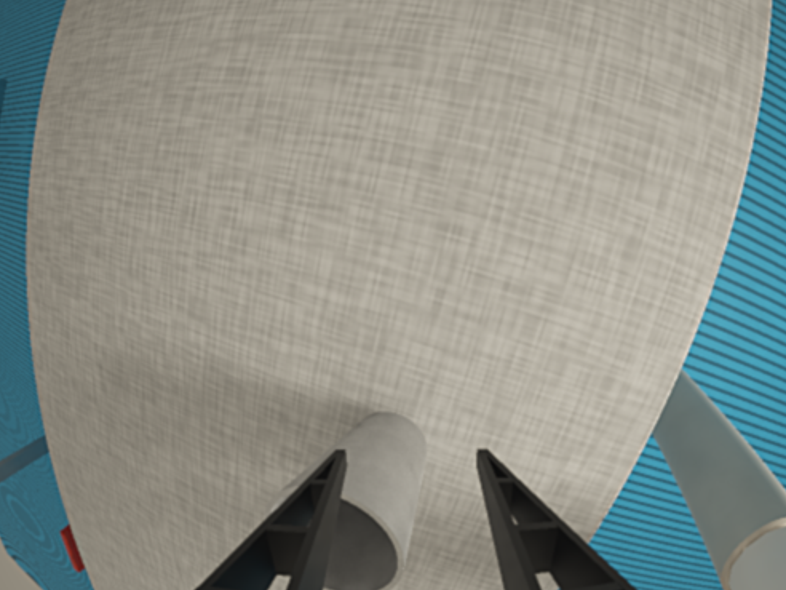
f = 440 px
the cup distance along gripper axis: 3.7 cm
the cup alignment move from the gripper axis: 1.6 cm left, 3.9 cm down
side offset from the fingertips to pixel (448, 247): 2.2 cm right
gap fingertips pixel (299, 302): 16.5 cm
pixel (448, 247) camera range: 25.2 cm
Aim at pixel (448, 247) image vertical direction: up
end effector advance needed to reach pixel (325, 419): 14.4 cm
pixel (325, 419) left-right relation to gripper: left
